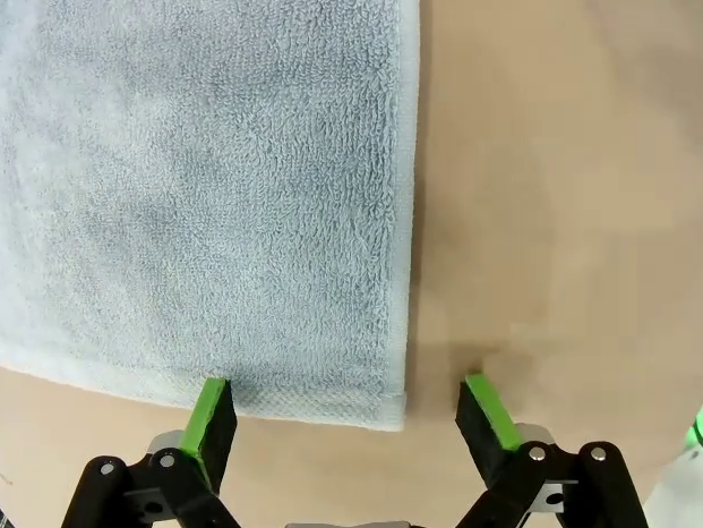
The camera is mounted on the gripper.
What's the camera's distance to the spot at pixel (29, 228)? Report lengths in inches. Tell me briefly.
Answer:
From the lens, the spot at pixel (29, 228) is about 5.4in away.
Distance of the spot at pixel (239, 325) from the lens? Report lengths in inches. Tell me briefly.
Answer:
The spot at pixel (239, 325) lies at roughly 5.5in from the camera.
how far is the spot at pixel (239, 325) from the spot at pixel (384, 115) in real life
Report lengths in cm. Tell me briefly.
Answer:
The distance of the spot at pixel (384, 115) from the spot at pixel (239, 325) is about 8.6cm.
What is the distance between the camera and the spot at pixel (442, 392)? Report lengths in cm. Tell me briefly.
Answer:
From the lens, the spot at pixel (442, 392) is about 14.1cm away.
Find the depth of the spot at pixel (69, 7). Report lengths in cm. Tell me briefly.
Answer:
From the lens, the spot at pixel (69, 7) is about 10.3cm away.
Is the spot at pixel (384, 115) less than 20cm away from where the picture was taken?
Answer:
Yes.
